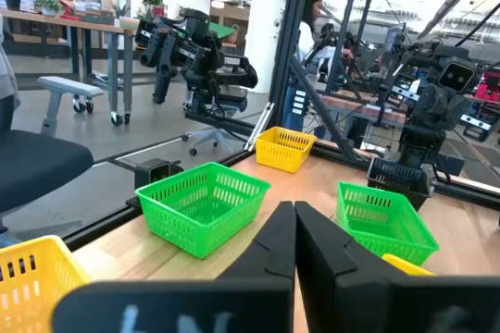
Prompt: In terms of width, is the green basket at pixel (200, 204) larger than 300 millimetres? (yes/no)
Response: No.

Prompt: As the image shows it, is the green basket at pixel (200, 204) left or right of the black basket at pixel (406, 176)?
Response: left

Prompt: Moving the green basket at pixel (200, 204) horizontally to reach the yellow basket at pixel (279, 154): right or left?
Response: right

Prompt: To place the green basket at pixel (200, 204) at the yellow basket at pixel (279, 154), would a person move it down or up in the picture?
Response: up

